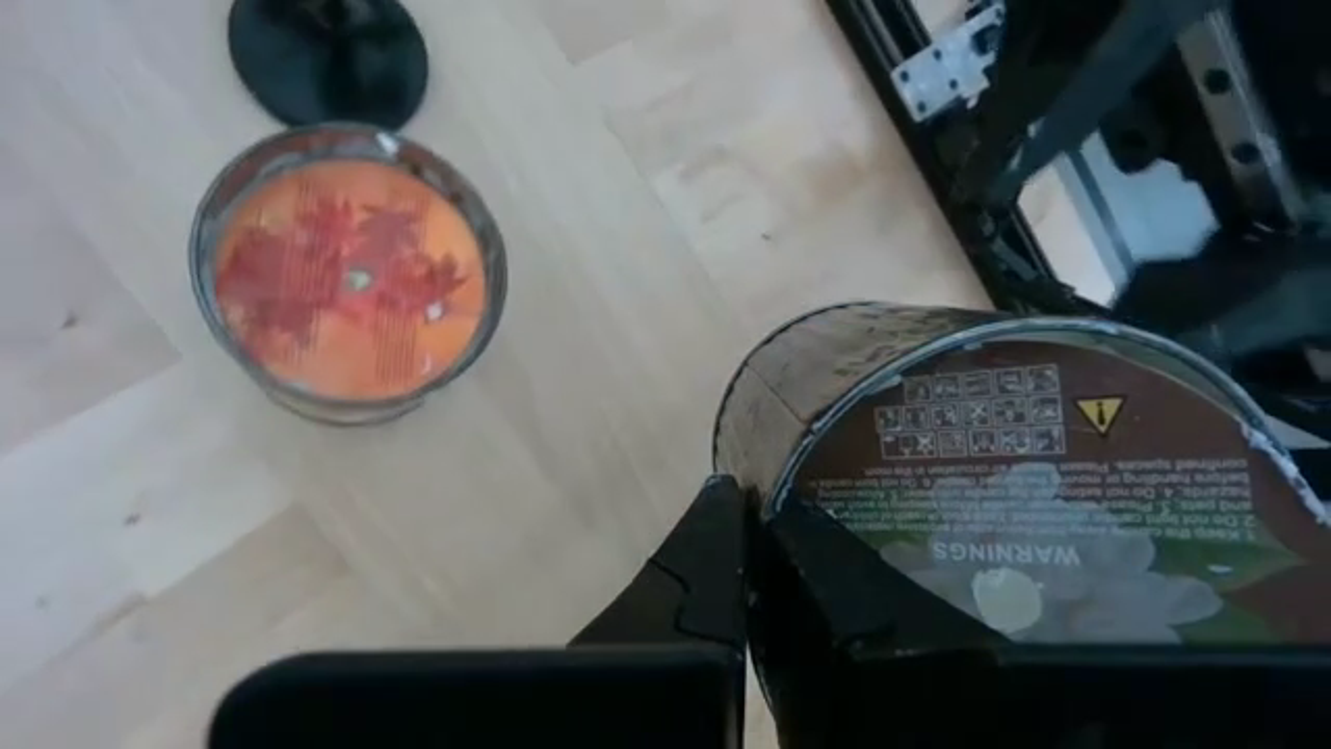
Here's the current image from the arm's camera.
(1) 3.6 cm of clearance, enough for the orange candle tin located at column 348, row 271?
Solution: No.
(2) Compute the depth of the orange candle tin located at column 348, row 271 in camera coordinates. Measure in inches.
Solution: Its depth is about 7.4 in.
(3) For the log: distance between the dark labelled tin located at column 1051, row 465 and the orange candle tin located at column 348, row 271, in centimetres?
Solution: About 17.8 cm, straight-line.
